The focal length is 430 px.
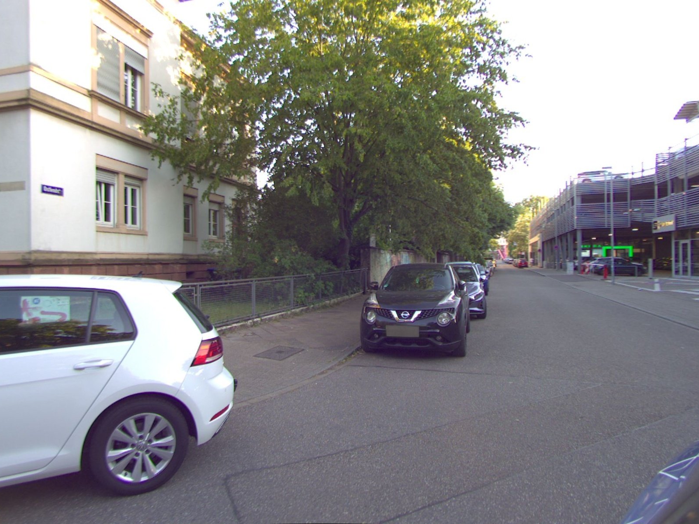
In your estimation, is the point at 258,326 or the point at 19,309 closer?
the point at 19,309

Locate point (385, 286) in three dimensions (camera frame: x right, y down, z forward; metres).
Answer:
(0.65, 0.44, 8.12)

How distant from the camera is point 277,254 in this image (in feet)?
40.6

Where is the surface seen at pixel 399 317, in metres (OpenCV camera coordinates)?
(0.79, 0.84, 6.90)

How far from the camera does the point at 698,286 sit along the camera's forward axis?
22.0 metres

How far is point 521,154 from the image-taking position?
15234 mm

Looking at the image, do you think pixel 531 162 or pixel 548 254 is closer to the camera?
pixel 531 162

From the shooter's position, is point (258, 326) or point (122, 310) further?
point (258, 326)

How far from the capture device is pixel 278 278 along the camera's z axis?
13.0m

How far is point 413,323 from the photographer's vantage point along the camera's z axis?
681 cm

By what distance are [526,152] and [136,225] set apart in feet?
43.6

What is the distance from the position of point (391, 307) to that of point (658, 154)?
1324 inches

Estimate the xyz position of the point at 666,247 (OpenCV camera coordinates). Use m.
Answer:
(49.02, -2.17, 70.19)

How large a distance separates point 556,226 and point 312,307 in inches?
2212

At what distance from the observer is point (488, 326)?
10282mm

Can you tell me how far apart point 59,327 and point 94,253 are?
827 centimetres

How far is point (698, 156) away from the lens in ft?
91.2

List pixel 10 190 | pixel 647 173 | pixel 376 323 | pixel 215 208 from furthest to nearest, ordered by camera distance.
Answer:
pixel 647 173 > pixel 215 208 > pixel 10 190 > pixel 376 323

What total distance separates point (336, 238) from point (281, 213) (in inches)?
89.9

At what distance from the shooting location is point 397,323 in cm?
688

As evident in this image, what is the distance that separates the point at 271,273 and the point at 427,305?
6.69m

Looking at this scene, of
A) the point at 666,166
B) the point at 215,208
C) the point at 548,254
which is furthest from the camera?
the point at 548,254

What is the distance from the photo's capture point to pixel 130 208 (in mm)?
12783
